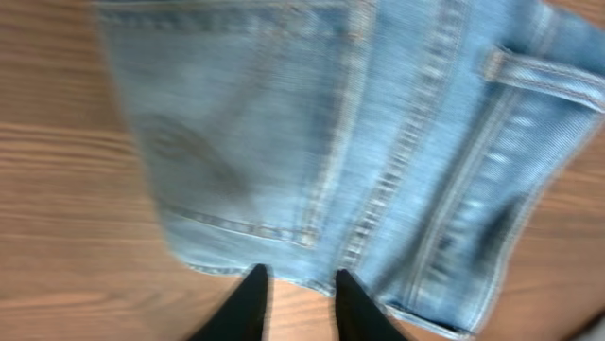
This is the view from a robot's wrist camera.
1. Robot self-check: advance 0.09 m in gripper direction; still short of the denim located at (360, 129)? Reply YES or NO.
YES
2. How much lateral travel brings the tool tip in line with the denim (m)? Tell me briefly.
Probably 0.041 m right.
